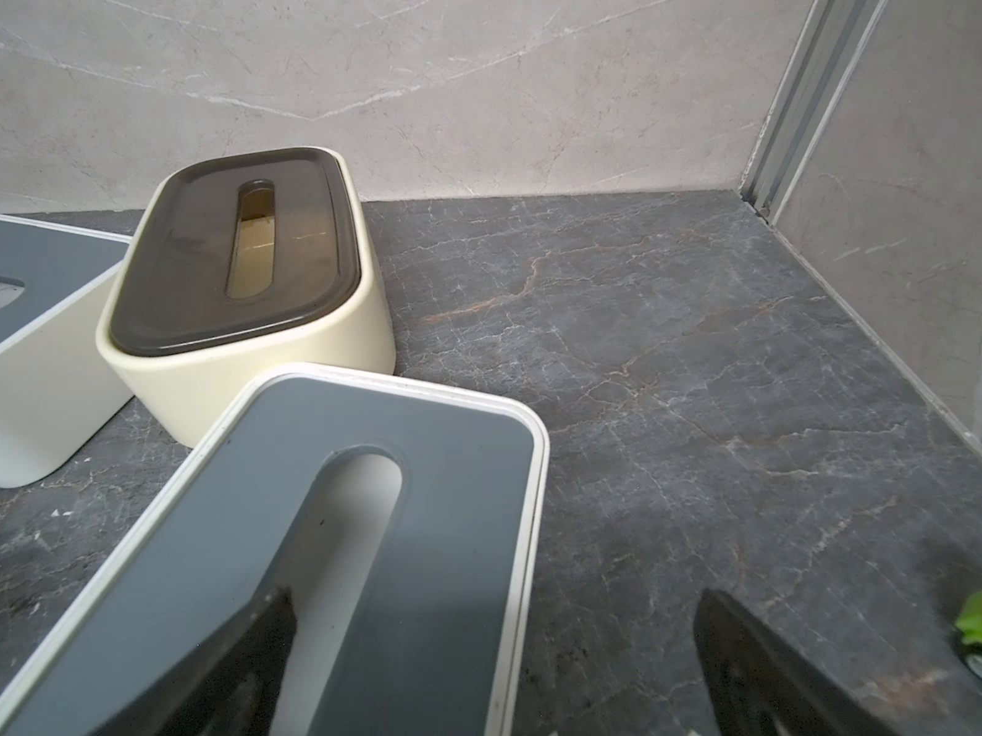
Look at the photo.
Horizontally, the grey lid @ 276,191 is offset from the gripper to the left.
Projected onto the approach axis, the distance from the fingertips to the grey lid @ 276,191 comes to 0.21 m.
